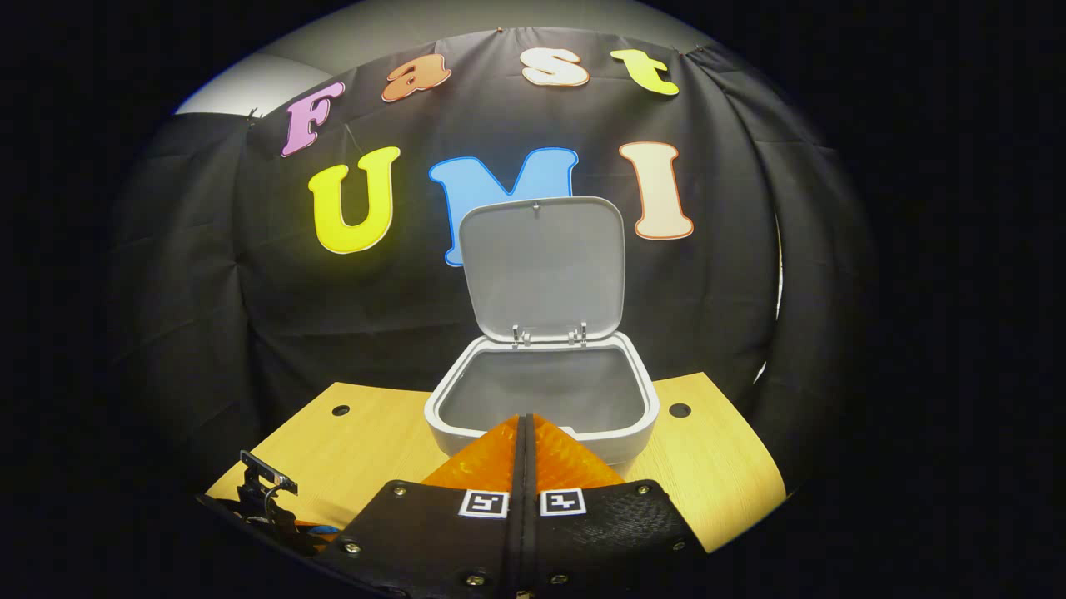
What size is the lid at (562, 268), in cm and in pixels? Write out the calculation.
Real span ~ 20.2 cm
Endpoints: (465, 275), (623, 265)
Apparent span = sqrt((623 - 465)**2 + (275 - 265)**2) = 158 px
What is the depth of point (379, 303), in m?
0.63
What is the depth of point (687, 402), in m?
0.54
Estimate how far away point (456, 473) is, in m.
0.08
